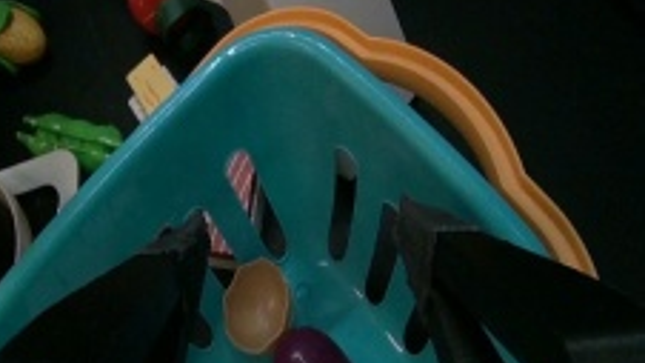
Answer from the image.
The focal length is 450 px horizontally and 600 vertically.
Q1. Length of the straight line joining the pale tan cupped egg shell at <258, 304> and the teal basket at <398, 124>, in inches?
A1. approx. 5.1 inches

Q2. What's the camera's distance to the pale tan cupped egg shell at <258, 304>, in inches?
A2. approx. 10.7 inches

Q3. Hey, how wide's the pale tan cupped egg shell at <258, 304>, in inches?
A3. approx. 1.6 inches

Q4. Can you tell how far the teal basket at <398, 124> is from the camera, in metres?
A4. approx. 0.187 metres

